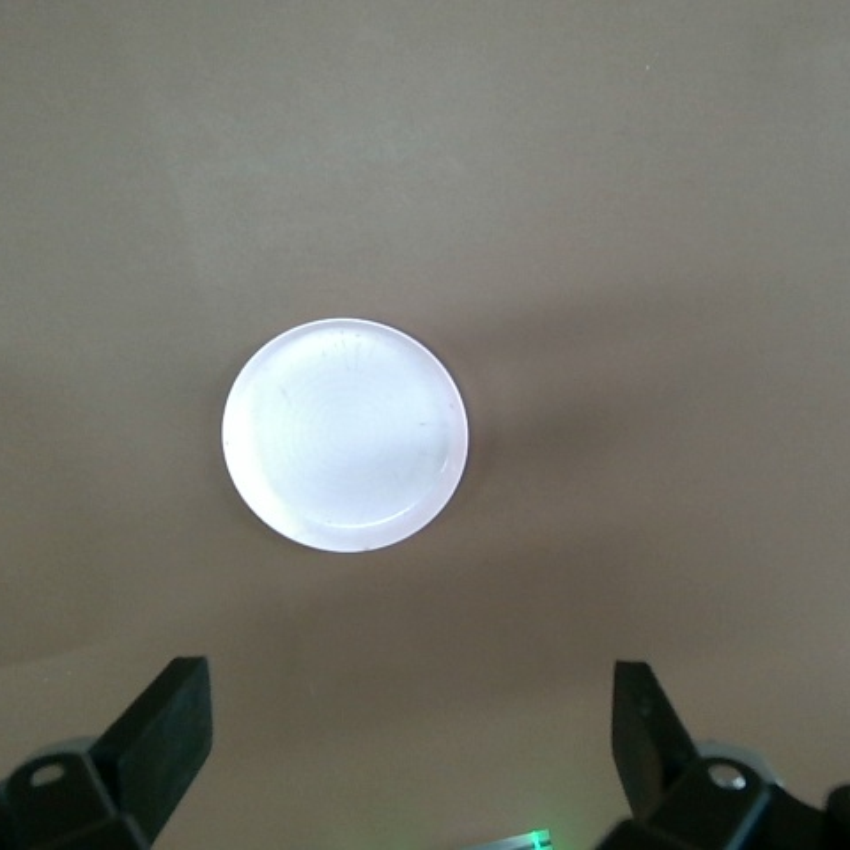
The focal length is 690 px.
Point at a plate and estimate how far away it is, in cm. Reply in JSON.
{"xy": [344, 429], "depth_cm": 53.5}
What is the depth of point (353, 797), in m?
0.625
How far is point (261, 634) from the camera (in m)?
0.576
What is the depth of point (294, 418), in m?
0.530
